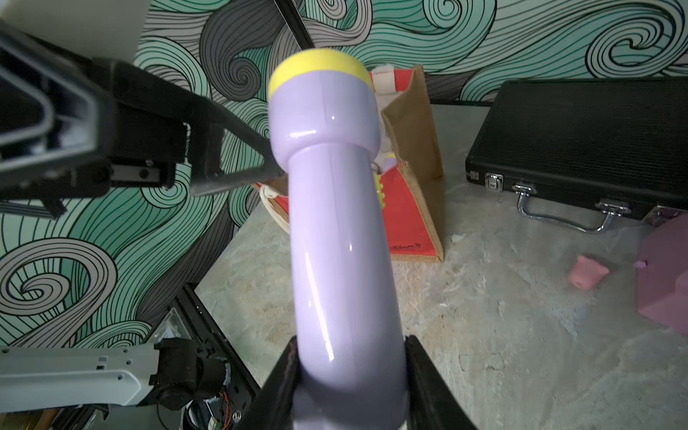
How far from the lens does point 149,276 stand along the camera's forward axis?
611 mm

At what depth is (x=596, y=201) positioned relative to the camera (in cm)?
34.6

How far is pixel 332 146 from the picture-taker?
0.09 meters

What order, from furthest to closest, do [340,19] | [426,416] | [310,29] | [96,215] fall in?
[310,29]
[340,19]
[96,215]
[426,416]

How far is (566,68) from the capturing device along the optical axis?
450 mm

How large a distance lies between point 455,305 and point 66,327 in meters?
0.80

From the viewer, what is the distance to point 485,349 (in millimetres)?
341

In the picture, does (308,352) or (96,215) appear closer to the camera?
(308,352)

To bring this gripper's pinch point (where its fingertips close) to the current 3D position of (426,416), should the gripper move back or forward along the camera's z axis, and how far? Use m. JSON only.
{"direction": "back", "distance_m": 0.032}

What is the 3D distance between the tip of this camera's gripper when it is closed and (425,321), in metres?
0.34

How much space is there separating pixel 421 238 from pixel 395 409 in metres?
0.33

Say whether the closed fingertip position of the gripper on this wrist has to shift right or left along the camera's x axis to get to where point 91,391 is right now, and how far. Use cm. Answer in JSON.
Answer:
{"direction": "left", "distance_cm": 34.3}

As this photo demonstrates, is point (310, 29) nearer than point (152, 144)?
No

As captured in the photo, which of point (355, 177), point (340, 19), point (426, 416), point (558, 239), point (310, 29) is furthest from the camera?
point (310, 29)

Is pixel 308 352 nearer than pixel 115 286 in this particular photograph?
Yes

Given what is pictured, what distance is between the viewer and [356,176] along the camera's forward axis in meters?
0.09

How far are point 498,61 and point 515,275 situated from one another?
0.41m

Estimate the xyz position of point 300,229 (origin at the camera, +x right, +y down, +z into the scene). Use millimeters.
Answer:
(-18, 6, 87)

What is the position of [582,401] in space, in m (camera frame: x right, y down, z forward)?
(0.272, 0.208, 0.283)

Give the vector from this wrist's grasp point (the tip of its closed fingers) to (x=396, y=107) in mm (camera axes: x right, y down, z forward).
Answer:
(62, -181, 227)

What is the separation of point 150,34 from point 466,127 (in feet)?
2.31

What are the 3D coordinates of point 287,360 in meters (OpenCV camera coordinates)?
(-0.021, 0.046, 0.080)

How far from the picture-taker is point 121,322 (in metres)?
0.59

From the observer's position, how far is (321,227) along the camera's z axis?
8.3cm

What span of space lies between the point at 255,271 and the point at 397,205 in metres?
0.42

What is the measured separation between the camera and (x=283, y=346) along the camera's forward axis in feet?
1.51

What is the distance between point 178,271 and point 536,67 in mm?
953
